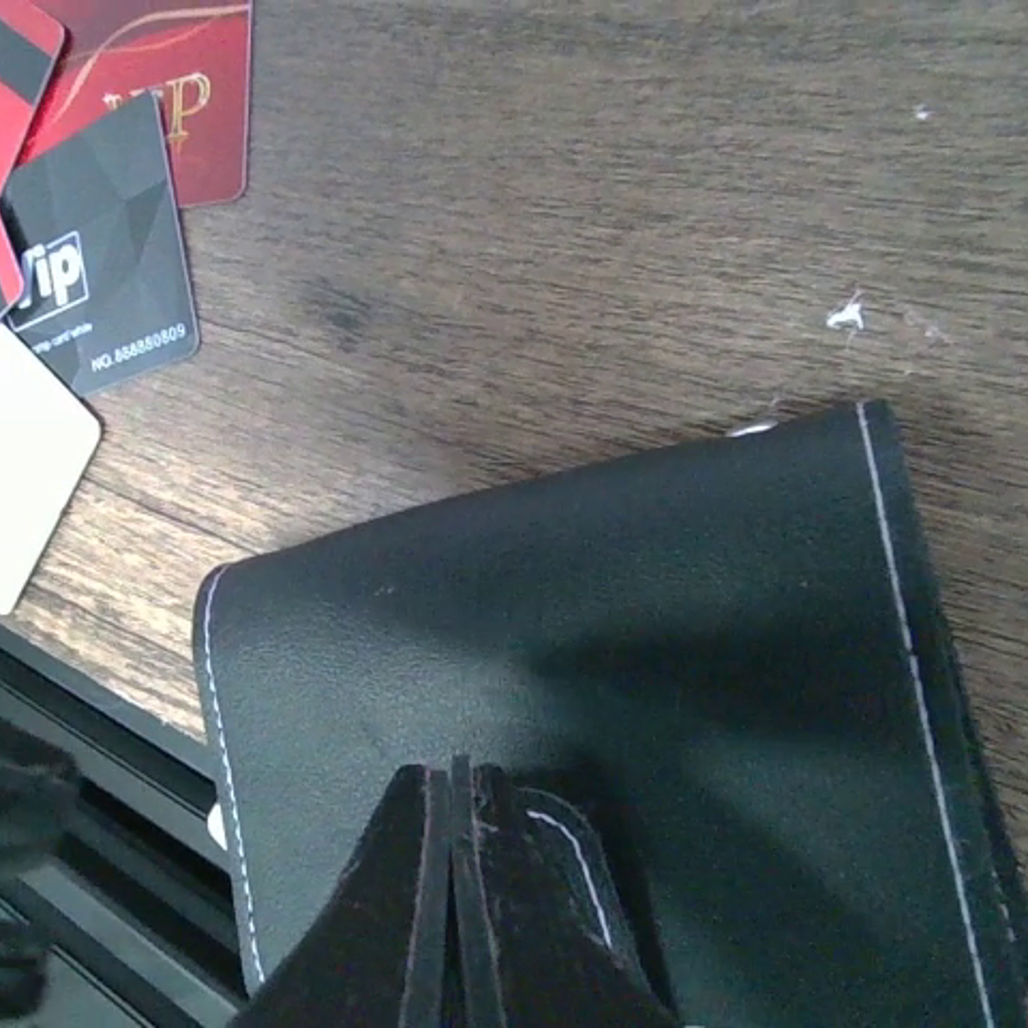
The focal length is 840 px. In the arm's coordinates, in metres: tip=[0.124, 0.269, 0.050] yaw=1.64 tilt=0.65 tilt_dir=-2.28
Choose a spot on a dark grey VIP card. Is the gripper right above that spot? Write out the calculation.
Dark grey VIP card: pixel (108, 315)
Where the gripper would land: (520, 769)
Error right in the picture ≈ -0.098 m
Error up in the picture ≈ 0.076 m
Picture right, in the arm's axes = (cos(yaw), sin(yaw)) = (cos(1.64), sin(1.64)) = (-0.069, 0.998)
Picture up, in the arm's axes = (-sin(yaw), cos(yaw)) = (-0.998, -0.069)
Move = error right × picture right + error up × picture up = -0.098 × (-0.069, 0.998) + 0.076 × (-0.998, -0.069) = (-0.069, -0.103) m
New position = tip + move = (0.124, 0.269) + (-0.069, -0.103) = (0.055, 0.166) m
Distance to move = √((-0.069)² + (-0.103)²) = 0.124 m
Lined up (within 0.02 m)? 0.124 ≥ 0.02, so no
